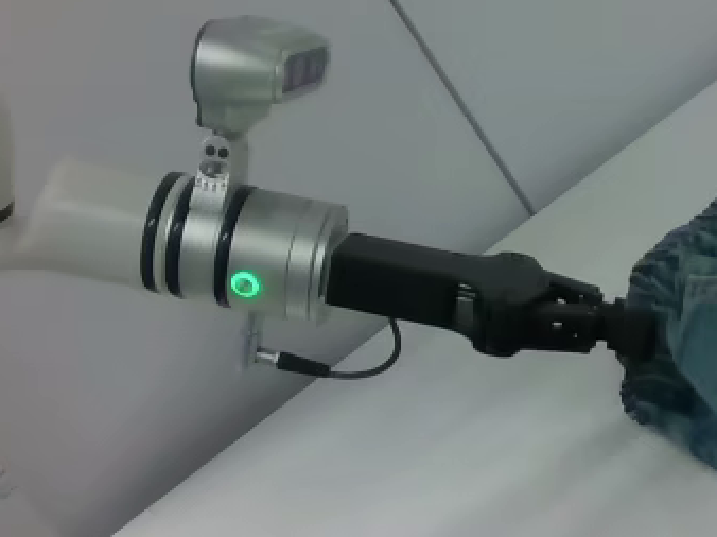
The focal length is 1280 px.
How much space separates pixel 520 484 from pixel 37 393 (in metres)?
0.361

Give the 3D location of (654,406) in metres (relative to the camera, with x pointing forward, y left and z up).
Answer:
(0.532, -0.123, -0.058)

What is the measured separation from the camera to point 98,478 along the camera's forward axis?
839mm

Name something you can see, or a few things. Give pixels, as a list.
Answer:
- waist (694, 283)

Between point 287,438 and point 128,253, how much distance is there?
0.302 meters

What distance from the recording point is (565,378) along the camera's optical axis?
2.077ft

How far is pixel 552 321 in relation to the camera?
53.4cm

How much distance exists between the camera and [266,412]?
2.798 ft

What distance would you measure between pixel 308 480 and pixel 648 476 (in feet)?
0.825

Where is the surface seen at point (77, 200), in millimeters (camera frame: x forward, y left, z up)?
(523, 112, 27)

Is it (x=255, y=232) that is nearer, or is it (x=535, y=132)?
(x=255, y=232)

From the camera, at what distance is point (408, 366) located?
0.774m

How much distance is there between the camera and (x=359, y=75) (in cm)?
80.3

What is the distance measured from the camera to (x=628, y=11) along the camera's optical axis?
842 mm

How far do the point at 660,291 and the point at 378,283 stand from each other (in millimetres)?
130

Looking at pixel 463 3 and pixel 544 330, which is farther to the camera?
pixel 463 3

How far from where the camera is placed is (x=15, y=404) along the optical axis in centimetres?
81.2

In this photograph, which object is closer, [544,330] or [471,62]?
[544,330]
